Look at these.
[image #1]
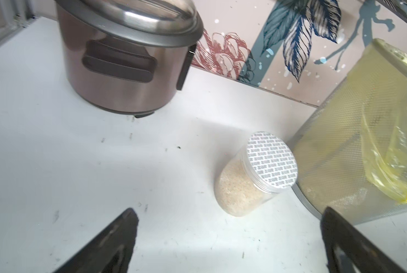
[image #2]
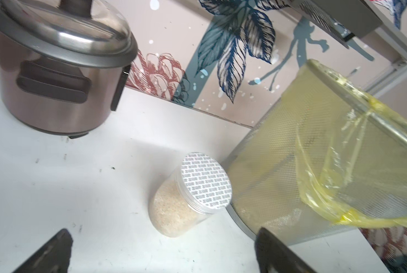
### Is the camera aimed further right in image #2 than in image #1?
yes

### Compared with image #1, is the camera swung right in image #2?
yes

